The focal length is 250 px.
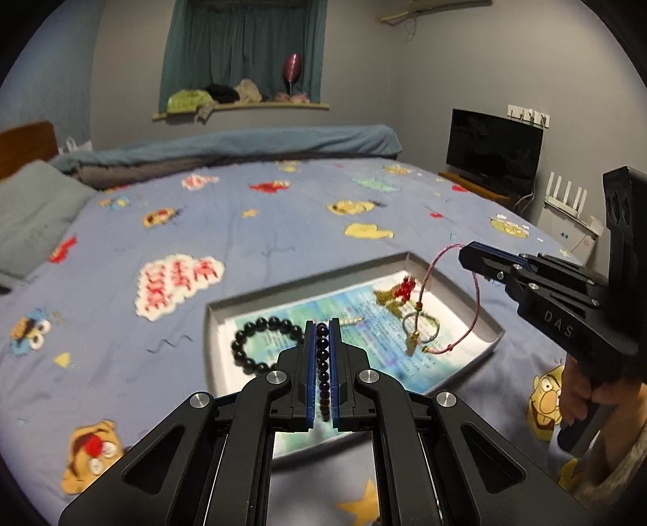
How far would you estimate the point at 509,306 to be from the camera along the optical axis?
0.303 meters

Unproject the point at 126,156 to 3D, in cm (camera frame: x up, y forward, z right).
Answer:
(48.8, 75.9, -87.2)

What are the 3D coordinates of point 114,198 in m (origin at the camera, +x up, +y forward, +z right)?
(0.240, 0.611, -0.727)

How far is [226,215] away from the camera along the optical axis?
1.782 feet

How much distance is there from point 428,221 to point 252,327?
0.469 meters

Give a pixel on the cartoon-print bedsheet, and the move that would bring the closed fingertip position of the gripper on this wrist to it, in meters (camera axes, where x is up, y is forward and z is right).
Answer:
[250, 242], offset (0.080, 0.312, -0.134)

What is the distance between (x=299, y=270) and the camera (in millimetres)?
375

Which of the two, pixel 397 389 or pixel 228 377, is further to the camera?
pixel 228 377

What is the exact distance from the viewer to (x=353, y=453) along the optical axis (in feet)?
0.522

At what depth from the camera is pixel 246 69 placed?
1.953 m

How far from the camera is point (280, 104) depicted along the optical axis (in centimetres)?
190.1

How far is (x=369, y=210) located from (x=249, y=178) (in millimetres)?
464

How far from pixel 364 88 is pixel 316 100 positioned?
1.755ft

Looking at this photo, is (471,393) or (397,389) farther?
(471,393)

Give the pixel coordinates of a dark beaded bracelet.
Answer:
[322,356]

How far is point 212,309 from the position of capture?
0.270 metres

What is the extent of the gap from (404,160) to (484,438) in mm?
2496

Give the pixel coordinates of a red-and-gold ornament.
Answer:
[399, 293]

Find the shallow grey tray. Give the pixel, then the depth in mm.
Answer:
(307,285), 312 mm

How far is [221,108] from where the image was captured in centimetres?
168.7

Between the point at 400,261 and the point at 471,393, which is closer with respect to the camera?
the point at 471,393

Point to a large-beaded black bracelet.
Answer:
(265, 343)
